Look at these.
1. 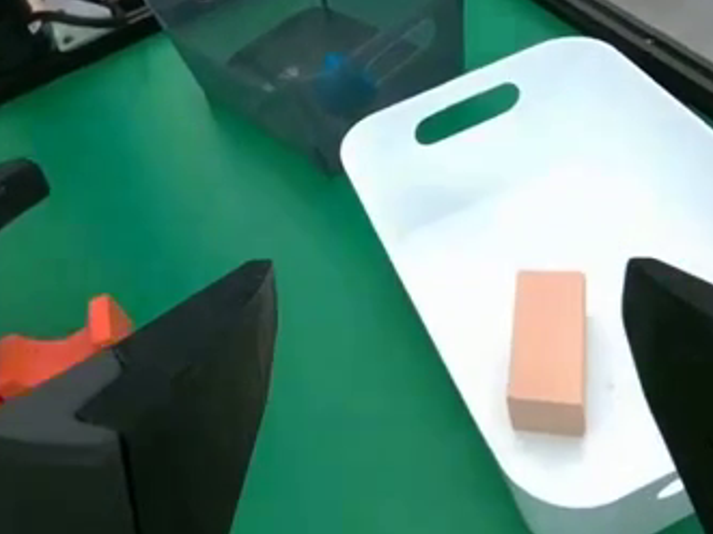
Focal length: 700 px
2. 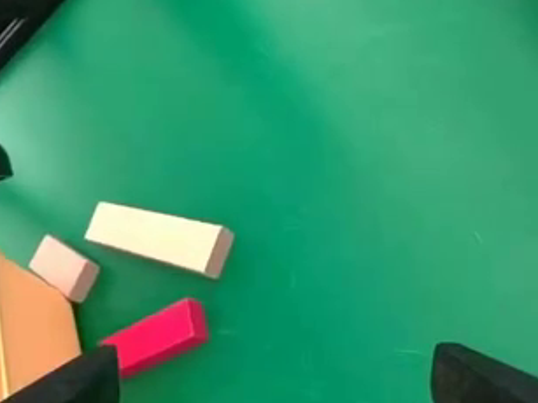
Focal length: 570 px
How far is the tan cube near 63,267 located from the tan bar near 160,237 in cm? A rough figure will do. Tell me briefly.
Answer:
9 cm
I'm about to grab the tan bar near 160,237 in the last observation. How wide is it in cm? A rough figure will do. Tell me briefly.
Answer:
It measures about 3 cm.
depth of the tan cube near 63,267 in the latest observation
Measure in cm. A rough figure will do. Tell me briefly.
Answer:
The tan cube near 63,267 in the latest observation sits about 40 cm away.
